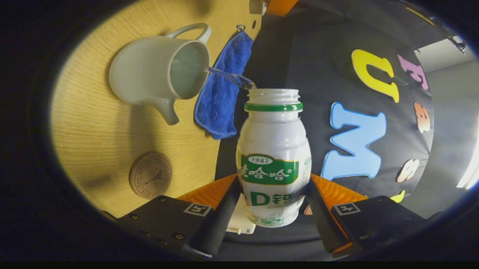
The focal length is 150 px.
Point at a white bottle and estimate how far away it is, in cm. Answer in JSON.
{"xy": [273, 160], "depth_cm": 9.9}
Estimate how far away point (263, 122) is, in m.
0.10
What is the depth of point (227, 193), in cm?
10.8
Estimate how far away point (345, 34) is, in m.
0.56
